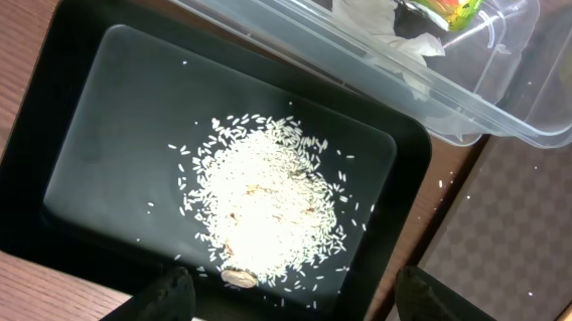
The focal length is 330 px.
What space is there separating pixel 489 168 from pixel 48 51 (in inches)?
13.57

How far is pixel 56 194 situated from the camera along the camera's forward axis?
0.256 meters

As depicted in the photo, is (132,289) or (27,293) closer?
(132,289)

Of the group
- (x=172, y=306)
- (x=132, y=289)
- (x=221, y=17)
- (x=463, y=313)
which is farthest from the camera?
(x=221, y=17)

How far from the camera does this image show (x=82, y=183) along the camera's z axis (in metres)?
0.257

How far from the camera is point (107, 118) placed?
0.838 ft

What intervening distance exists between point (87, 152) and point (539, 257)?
0.391 metres

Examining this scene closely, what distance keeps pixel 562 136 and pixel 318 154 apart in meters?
0.154

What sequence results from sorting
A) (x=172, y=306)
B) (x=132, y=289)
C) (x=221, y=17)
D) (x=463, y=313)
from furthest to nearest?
(x=221, y=17) > (x=132, y=289) > (x=172, y=306) > (x=463, y=313)

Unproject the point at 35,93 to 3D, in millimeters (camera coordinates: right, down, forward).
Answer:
(-168, -45, 222)

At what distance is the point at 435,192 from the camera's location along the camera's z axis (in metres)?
0.275

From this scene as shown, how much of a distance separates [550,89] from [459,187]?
107 millimetres

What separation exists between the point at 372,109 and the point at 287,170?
8.1 cm

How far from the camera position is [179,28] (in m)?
0.240

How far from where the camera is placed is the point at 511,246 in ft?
0.913

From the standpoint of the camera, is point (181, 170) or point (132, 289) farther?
point (181, 170)

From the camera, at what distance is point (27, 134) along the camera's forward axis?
0.227 meters

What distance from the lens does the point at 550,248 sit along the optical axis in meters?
0.281

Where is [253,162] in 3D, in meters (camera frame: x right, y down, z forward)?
(-0.026, 0.002, 0.261)

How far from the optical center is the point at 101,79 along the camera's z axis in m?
0.254

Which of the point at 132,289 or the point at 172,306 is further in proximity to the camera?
the point at 132,289

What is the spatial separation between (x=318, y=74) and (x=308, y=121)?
3.7 centimetres

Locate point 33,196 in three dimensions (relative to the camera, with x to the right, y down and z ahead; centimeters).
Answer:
(-19.1, 2.8, 24.8)
